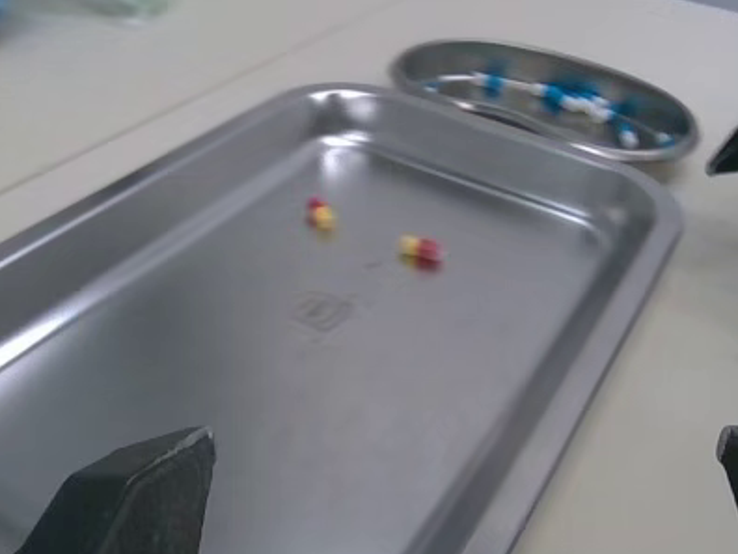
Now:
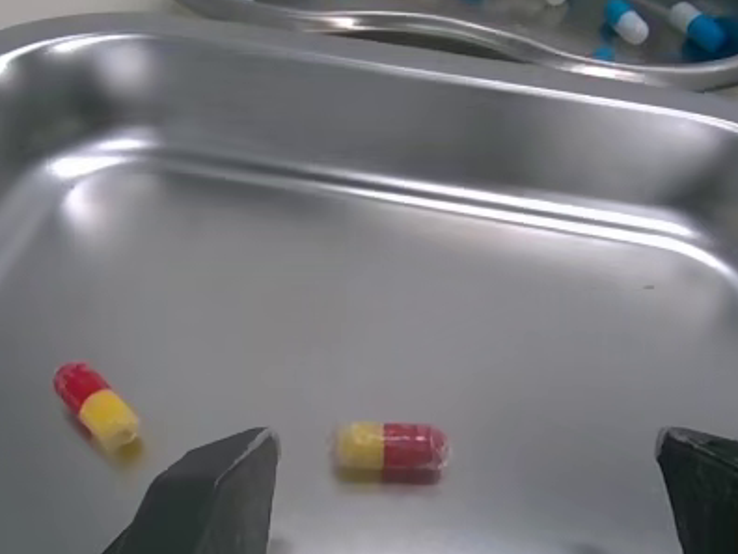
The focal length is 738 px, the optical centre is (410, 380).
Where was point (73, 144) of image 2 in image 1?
[335, 133]
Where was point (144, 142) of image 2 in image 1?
[366, 139]
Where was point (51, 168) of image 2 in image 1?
[323, 140]
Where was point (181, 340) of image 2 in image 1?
[357, 206]
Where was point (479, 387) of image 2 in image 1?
[468, 246]
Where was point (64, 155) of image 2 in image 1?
[330, 136]
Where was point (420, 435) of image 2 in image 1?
[434, 245]
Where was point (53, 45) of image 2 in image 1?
[340, 92]
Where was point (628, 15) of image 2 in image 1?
[627, 133]
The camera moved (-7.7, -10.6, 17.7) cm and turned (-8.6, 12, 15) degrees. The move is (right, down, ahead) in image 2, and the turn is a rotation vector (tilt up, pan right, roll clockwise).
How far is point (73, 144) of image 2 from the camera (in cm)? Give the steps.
Match in image 1: (335, 133)
Lens distortion: small
Without the rotation = (335, 133) rotated by (8.6, -12, -15) degrees = (78, 39)
Parallax in y = 39 − 144 = -105 px
Pixels from centre = 39 − 380 = -341 px
Depth = (focal length × move down − pixels from centre × move ahead) ÷ parallax = (738 × (-10.6) − (-341) × 17.7) ÷ (-105) = (-7822.8 − (-6035.7)) ÷ (-105) = -1787.1 ÷ (-105) = 17.0 cm
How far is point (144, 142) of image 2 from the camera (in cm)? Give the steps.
Match in image 1: (366, 139)
Lens distortion: small
Without the rotation = (366, 139) rotated by (8.6, -12, -15) degrees = (115, 39)
Parallax in y = 39 − 142 = -103 px
Pixels from centre = 39 − 380 = -341 px
Depth = (focal length × move down − pixels from centre × move ahead) ÷ parallax = (738 × (-10.6) − (-341) × 17.7) ÷ (-103) = (-7822.8 − (-6035.7)) ÷ (-103) = -1787.1 ÷ (-103) = 17.4 cm
